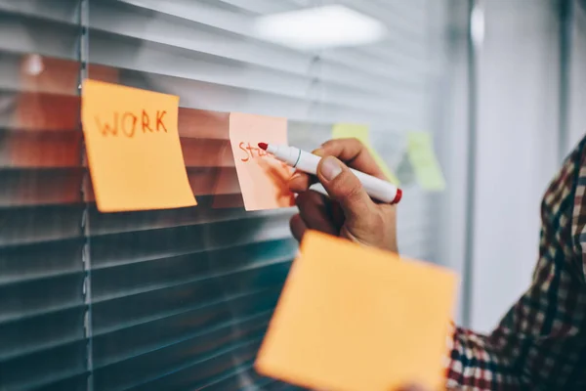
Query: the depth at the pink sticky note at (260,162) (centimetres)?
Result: Approximately 46.9 centimetres.
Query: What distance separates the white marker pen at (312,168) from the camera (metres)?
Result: Approximately 0.463 metres.
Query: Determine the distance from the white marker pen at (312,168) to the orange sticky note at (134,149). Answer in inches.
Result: Approximately 5.2 inches.
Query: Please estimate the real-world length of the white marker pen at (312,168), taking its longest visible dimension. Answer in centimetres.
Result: Approximately 11.1 centimetres.
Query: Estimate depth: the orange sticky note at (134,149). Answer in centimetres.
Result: Approximately 39.2 centimetres.
